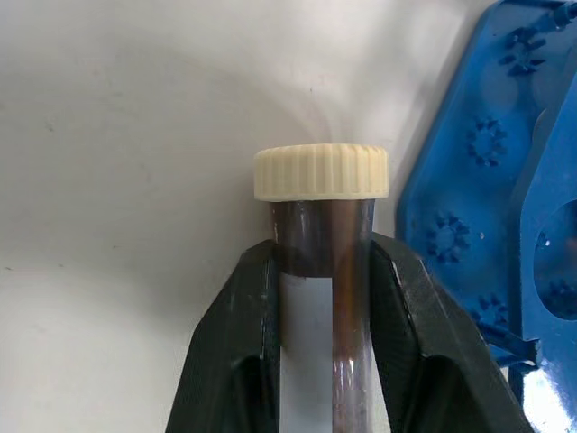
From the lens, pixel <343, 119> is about 4 in away.
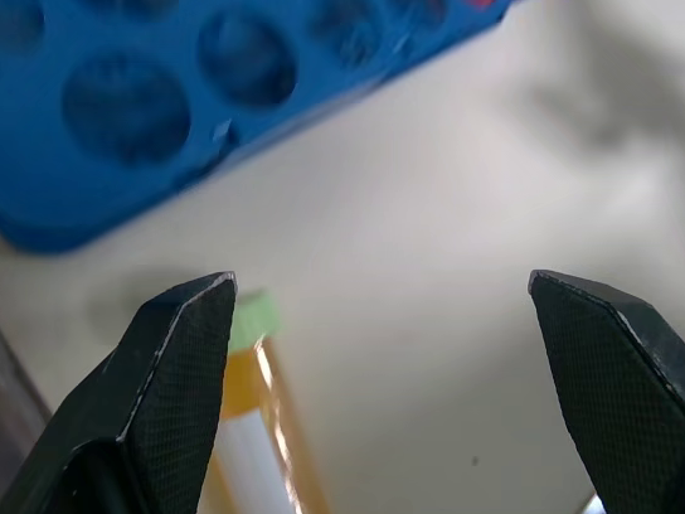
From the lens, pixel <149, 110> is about 5 in away.
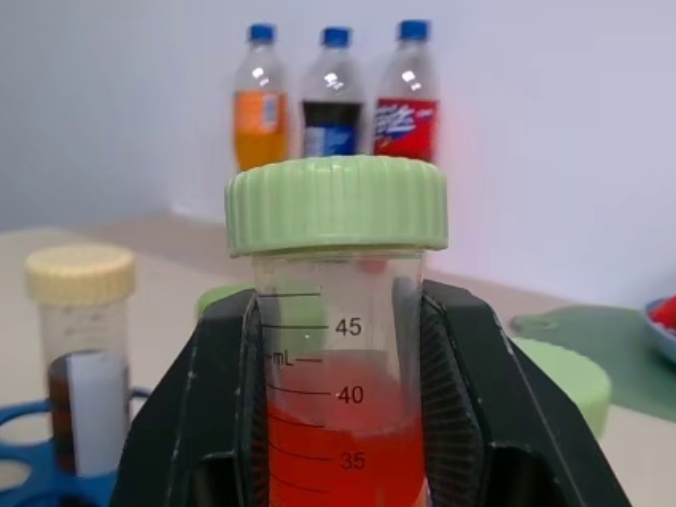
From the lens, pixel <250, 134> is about 29 in away.
